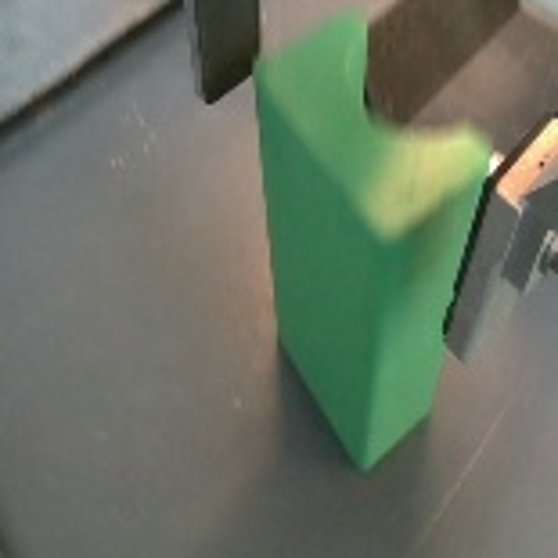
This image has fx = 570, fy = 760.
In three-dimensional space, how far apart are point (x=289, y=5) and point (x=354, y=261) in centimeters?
23

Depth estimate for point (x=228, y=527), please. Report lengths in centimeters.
20

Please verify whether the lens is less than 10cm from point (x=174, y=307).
no

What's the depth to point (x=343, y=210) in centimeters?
14

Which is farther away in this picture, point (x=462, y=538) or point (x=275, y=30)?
point (x=275, y=30)

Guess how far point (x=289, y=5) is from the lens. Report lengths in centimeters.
34

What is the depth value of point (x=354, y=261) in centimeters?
14

